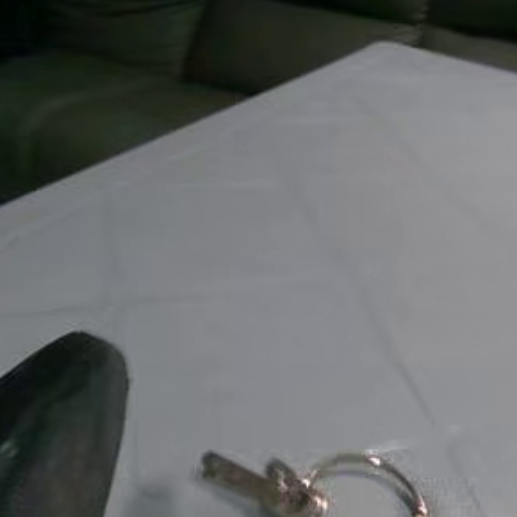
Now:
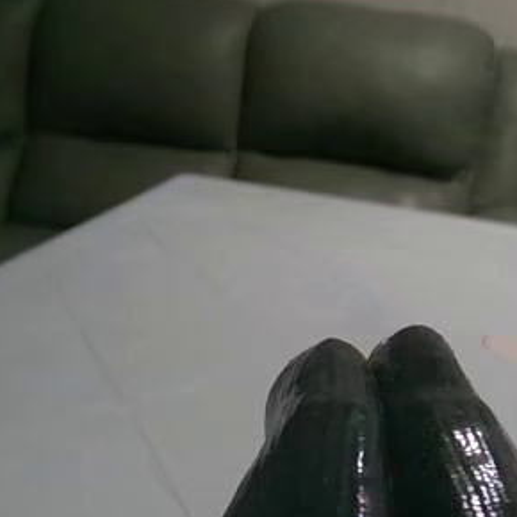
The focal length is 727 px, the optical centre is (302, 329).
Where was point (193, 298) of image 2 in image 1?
[402, 174]
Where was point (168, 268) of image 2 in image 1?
[374, 139]
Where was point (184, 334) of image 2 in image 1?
[397, 211]
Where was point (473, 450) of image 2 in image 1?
on the gripper
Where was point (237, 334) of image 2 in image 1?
[452, 218]
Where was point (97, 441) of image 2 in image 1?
[318, 310]
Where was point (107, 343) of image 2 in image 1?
[319, 210]
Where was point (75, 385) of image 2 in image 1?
[292, 250]
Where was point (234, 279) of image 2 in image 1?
[443, 159]
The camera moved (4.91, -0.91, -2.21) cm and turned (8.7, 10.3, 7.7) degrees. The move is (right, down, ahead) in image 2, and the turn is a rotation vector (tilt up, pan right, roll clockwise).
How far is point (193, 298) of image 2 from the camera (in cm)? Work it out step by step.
Match in image 1: (402, 174)
Lens distortion: small
With the camera's turn undone = (402, 174) rotated by (-8.7, -10.3, -7.7) degrees = (256, 284)
Parallax in x = 256 - 193 = 63 px
Pixels from centre = 256 - 302 = -46 px
Depth = (focal length × move right - pixels from centre × move ahead) / parallax = (727 × 4.91 - (-46) × (-2.21)) / 63 = (3569.57 - 101.66) / 63 = 3467.91 / 63 = 55.0 cm
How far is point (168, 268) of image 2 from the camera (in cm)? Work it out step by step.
Match in image 1: (374, 139)
Lens distortion: small
With the camera's turn undone = (374, 139) rotated by (-8.7, -10.3, -7.7) degrees = (225, 254)
Parallax in x = 225 - 168 = 57 px
Pixels from centre = 225 - 302 = -77 px
Depth = (focal length × move right - pixels from centre × move ahead) / parallax = (727 × 4.91 - (-77) × (-2.21)) / 57 = (3569.57 - 170.17) / 57 = 3399.4 / 57 = 59.6 cm
